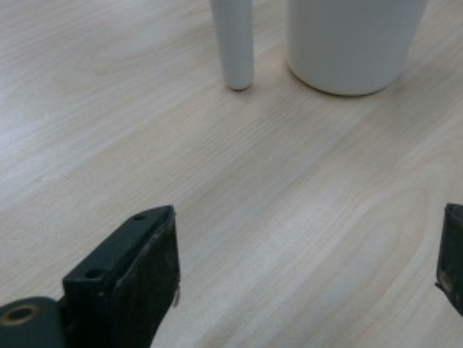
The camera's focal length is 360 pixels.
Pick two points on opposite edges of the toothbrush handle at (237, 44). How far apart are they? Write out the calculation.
Physical span ≈ 1.7 cm
Edge pixels: (218, 44), (251, 44)
Span in pixels = 251 - 218 = 33 px
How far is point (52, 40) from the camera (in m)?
0.227
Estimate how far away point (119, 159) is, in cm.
17.2
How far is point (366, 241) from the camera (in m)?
0.151
